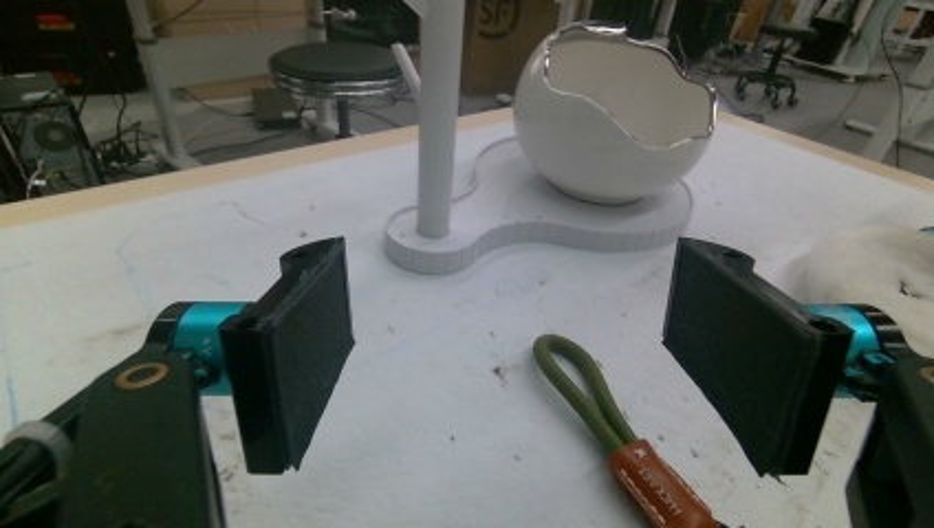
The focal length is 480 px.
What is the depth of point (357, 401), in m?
0.20
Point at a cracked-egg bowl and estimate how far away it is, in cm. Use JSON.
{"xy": [611, 122], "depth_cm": 27.9}
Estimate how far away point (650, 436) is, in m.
0.20
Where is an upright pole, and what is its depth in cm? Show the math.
Pixel: (439, 108)
Endpoints: (418, 118), (453, 120)
Size in pixels = sqrt((453 - 418)^2 + (120 - 118)^2) = 35 px
True size ≈ 1.8 cm
Distance = focal length * true size / size in pixels = 480 * 1.8 / 35 = 24.7 cm
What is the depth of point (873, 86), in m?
3.58
